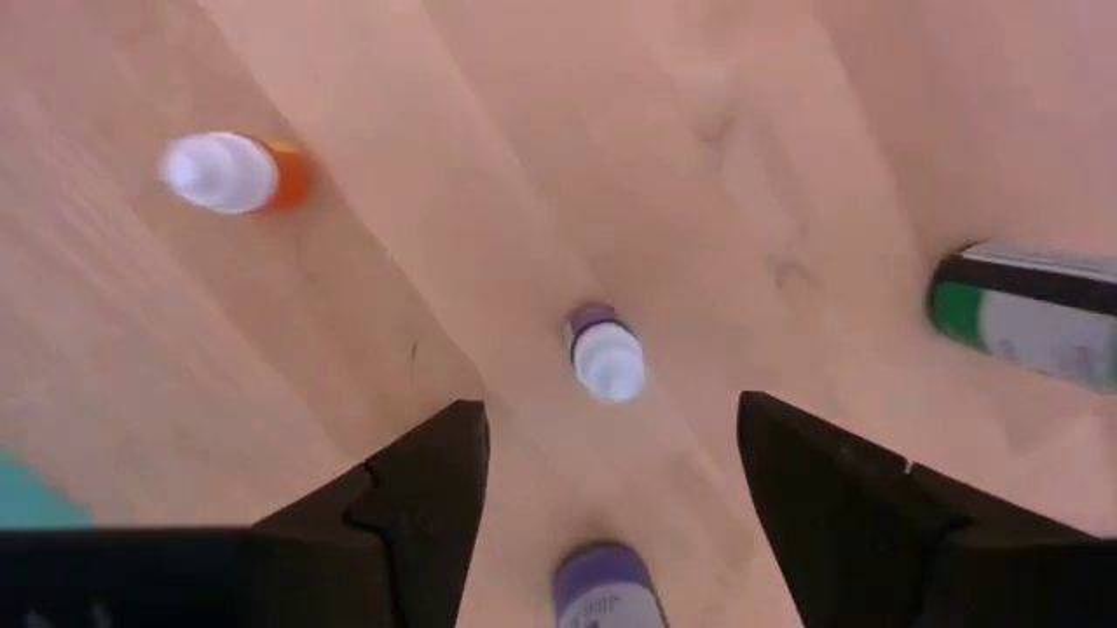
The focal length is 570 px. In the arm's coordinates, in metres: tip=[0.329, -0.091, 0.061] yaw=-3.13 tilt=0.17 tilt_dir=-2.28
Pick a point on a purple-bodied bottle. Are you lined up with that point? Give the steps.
Purple-bodied bottle: at (604, 354)
Spot straight below the gripper: (585, 353)
Error right in the image ≈ 0.004 m
Error up in the image ≈ 0.000 m
Image right, in the arm's axes = (cos(yaw), sin(yaw)) = (cos(-3.13), sin(-3.13)) = (-1.000, -0.012)
Image up, in the arm's axes = (-sin(yaw), cos(yaw)) = (0.012, -1.000)
Move = error right × image right + error up × image up = 0.004 × (-1.000, -0.012) + 0.000 × (0.012, -1.000) = (-0.004, 0.000) m
Goal = tip + move = (0.329, -0.091) + (-0.004, 0.000) = (0.325, -0.091) m
Length of the move = √((-0.004)² + 0.000²) = 0.004 m
Lined up (within 0.02 m)? 0.004 < 0.02, so yes
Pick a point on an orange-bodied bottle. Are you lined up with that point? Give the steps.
Orange-bodied bottle: at (234, 171)
Spot straight below the gripper: (585, 353)
Error right in the image ≈ -0.078 m
Error up in the image ≈ 0.045 m
Image right, in the arm's axes = (cos(yaw), sin(yaw)) = (cos(-3.13), sin(-3.13)) = (-1.000, -0.012)
Image up, in the arm's axes = (-sin(yaw), cos(yaw)) = (0.012, -1.000)
Move = error right × image right + error up × image up = -0.078 × (-1.000, -0.012) + 0.045 × (0.012, -1.000) = (0.079, -0.044) m
Goal = tip + move = (0.329, -0.091) + (0.079, -0.044) = (0.408, -0.135) m
Length of the move = √(0.079² + (-0.044)²) = 0.090 m
Lined up (within 0.02 m)? 0.090 ≥ 0.02, so no
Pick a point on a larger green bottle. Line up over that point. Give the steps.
Larger green bottle: at (1025, 313)
Spot straight below the gripper: (585, 353)
Error right in the image ≈ 0.114 m
Error up in the image ≈ 0.011 m
Image right, in the arm's axes = (cos(yaw), sin(yaw)) = (cos(-3.13), sin(-3.13)) = (-1.000, -0.012)
Image up, in the arm's axes = (-sin(yaw), cos(yaw)) = (0.012, -1.000)
Move = error right × image right + error up × image up = 0.114 × (-1.000, -0.012) + 0.011 × (0.012, -1.000) = (-0.114, -0.012) m
Goal = tip + move = (0.329, -0.091) + (-0.114, -0.012) = (0.215, -0.103) m
Length of the move = √((-0.114)² + (-0.012)²) = 0.115 m
Lined up before moving (within 0.02 m)? 0.115 ≥ 0.02, so no
